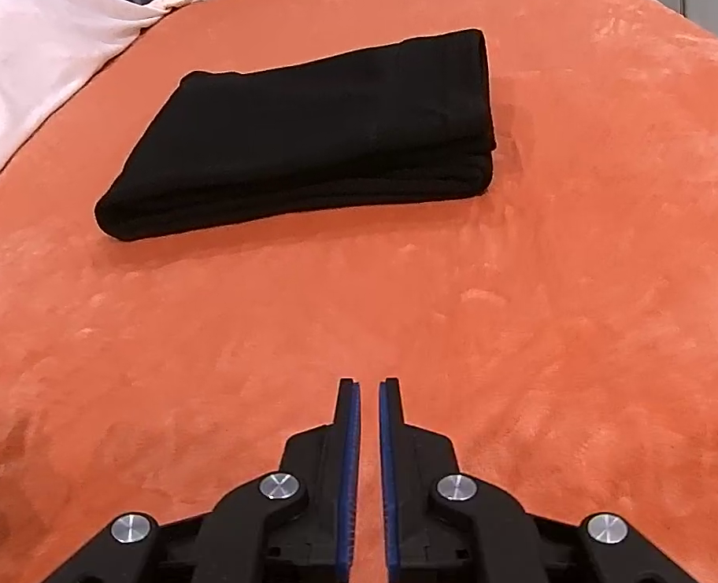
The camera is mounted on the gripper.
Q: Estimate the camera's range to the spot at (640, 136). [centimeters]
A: 31.9cm
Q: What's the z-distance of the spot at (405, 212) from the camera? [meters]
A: 0.298m
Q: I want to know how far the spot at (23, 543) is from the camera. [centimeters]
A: 17.4cm
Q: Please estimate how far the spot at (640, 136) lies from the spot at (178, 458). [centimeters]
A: 37.7cm
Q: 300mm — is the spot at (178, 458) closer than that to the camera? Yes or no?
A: Yes
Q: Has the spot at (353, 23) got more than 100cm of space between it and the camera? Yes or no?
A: No
